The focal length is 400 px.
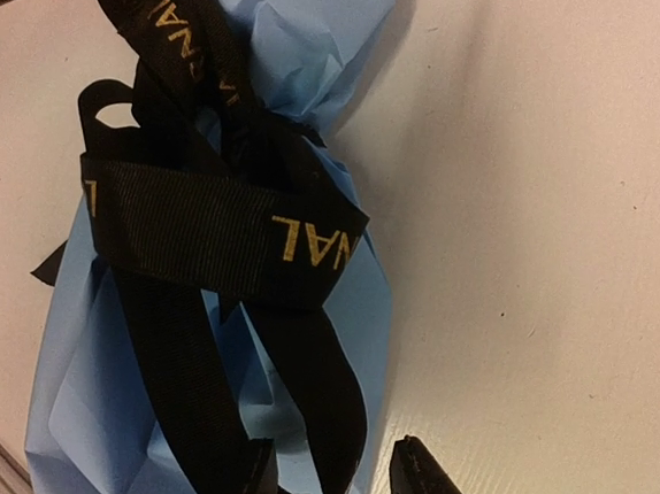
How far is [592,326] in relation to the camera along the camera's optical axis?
5.88 inches

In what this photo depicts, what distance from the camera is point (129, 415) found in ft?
0.406

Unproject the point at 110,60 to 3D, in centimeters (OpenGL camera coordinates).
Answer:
(-15.8, 13.5, -23.5)

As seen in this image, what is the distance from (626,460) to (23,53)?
55.0cm

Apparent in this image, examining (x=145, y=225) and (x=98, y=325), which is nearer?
(x=145, y=225)

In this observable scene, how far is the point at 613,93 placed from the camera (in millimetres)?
156

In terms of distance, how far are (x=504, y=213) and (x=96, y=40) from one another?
1.010 ft

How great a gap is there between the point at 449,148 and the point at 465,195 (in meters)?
0.023

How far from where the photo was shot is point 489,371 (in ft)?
0.521

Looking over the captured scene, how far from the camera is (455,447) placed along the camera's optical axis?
15.8 cm

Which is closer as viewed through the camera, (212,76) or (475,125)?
(212,76)

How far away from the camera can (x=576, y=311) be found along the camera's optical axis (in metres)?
0.152

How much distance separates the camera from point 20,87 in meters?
0.266

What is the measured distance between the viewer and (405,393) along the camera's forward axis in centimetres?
16.6

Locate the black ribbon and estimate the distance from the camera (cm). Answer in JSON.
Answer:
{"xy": [202, 228], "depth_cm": 8.3}

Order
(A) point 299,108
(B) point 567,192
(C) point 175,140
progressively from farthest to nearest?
1. (B) point 567,192
2. (A) point 299,108
3. (C) point 175,140

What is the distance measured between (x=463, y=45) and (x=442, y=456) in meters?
0.201

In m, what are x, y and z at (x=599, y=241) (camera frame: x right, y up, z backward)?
(0.123, 0.003, -0.153)
